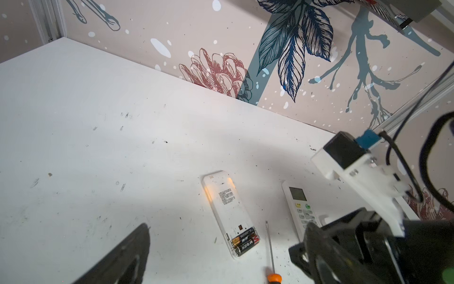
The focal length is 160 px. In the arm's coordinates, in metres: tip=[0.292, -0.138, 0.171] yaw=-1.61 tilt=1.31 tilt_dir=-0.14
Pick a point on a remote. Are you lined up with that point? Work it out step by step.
Remote: at (227, 209)
Going straight down, the gripper lands at: (174, 280)
Offset right in the picture: about 0.063 m
Offset up in the picture: about 0.086 m
Picture right, in the arm's axes = (cos(yaw), sin(yaw)) = (cos(-1.61), sin(-1.61)) = (-0.039, -0.999)
Picture up, in the arm's axes = (-sin(yaw), cos(yaw)) = (0.999, -0.039)
Move = offset right * picture right + offset up * picture up = 0.063 * (-0.039, -0.999) + 0.086 * (0.999, -0.039) = (0.083, -0.066) m
New position = tip + move = (0.292, -0.138) + (0.083, -0.066) = (0.375, -0.204) m
Length of the move = sqrt(0.083^2 + (-0.066)^2) = 0.106 m
Lined up (within 0.02 m)? 0.106 >= 0.02, so no
